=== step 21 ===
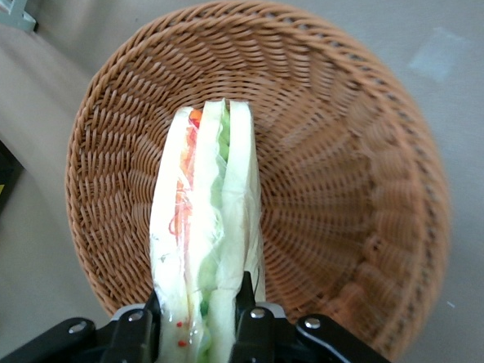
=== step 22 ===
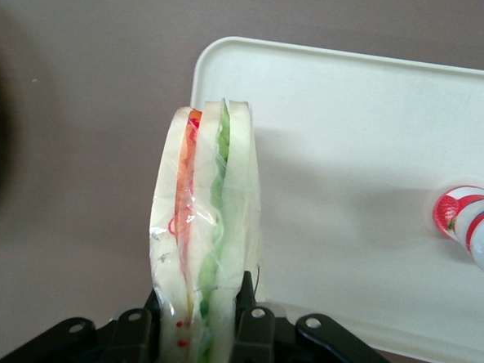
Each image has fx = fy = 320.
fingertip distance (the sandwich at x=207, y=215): 4.5 cm
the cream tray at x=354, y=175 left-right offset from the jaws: 13.0 cm right
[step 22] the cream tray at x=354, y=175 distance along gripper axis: 12.7 cm
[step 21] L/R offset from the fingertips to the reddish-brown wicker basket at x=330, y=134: 9.1 cm right
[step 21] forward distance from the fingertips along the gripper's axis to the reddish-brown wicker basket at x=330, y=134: 8.4 cm
